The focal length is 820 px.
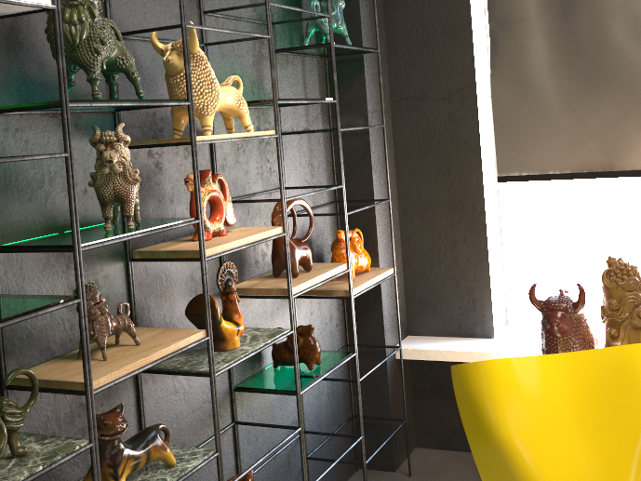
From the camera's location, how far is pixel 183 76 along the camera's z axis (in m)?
2.44

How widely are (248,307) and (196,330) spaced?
73 cm

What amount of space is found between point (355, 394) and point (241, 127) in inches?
59.9

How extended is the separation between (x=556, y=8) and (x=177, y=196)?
6.44 feet

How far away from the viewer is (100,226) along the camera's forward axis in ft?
7.63

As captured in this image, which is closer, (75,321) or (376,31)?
(75,321)

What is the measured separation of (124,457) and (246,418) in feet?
3.14

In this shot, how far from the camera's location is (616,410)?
2516 mm

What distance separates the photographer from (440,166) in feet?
12.9

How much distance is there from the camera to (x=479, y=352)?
12.4 feet

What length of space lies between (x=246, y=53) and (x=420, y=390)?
1950 mm

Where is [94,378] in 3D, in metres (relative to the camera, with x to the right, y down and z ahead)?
(-0.53, 0.32, 2.02)

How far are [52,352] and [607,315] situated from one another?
1.97 metres

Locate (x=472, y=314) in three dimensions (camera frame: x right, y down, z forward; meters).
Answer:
(0.73, 0.35, 3.97)

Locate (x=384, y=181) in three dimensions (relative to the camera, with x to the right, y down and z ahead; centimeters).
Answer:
(31, -28, 389)

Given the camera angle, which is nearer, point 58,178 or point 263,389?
point 58,178

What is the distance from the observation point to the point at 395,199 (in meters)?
4.03

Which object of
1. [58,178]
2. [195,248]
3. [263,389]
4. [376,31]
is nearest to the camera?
[58,178]

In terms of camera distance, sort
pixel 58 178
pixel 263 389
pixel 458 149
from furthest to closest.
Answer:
pixel 458 149 → pixel 263 389 → pixel 58 178

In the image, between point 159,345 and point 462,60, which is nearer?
point 159,345

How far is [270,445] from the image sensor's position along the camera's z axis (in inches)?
129

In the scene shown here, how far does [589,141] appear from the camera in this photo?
142 inches

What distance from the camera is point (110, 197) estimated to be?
2131 millimetres
